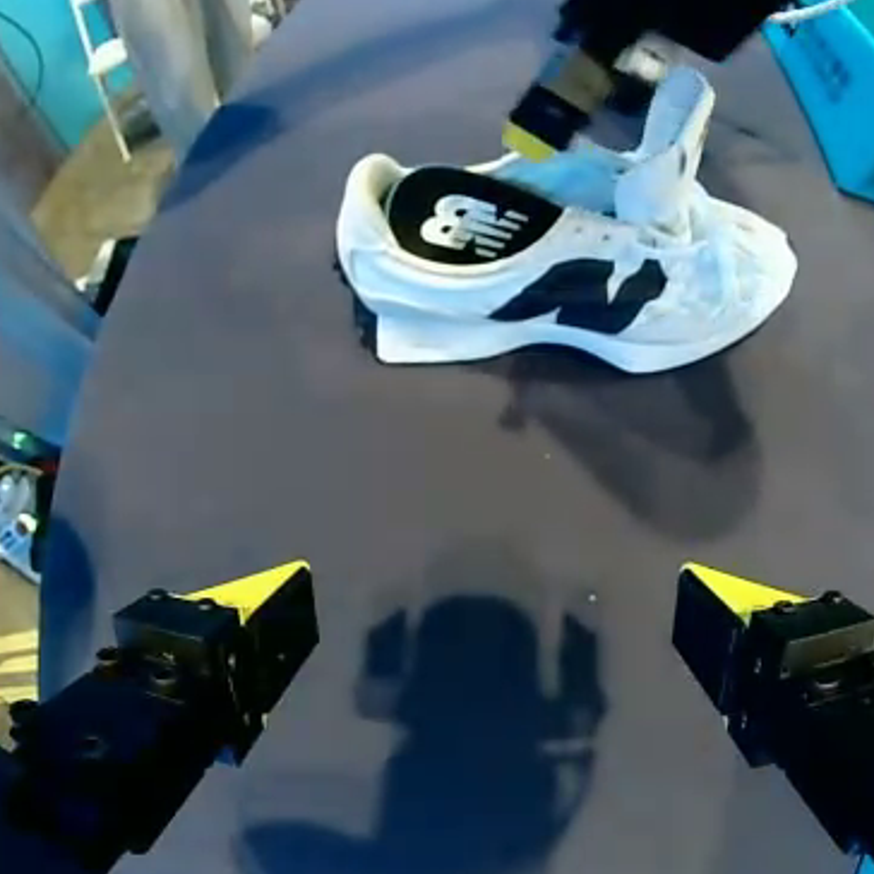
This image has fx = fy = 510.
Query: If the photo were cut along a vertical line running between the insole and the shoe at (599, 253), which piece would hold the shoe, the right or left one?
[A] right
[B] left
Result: [A]
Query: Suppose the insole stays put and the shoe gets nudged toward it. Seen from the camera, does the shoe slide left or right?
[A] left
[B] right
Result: [A]
